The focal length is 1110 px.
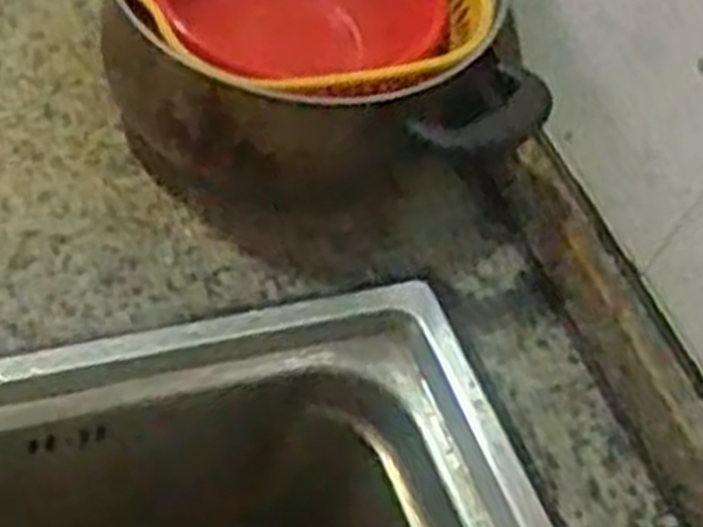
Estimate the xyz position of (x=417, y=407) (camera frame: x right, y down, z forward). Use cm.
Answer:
(3.4, 8.2, 65.3)

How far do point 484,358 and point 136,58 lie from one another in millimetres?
267

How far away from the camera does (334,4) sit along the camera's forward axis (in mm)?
770

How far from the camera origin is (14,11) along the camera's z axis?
781mm

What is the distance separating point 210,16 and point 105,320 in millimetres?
243

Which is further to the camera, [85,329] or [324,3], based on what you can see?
[324,3]

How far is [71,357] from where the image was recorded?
61.4cm

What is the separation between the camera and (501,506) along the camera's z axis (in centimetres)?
62.7

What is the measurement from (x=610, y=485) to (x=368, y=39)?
0.325 metres

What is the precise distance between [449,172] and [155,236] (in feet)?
0.645

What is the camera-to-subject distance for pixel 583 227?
70.5 cm

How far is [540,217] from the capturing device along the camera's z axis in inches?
28.42

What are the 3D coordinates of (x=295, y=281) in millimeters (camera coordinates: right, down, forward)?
(-35, 11, 684)

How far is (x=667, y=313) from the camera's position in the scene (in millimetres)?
655

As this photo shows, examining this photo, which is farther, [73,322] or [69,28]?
[69,28]

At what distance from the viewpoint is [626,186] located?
677 mm

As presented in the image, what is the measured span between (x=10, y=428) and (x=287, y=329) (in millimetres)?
171

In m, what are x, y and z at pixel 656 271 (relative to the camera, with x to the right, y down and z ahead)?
(0.156, 0.007, 0.660)

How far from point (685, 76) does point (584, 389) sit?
17.9 centimetres

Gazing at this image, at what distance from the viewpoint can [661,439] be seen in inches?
25.67
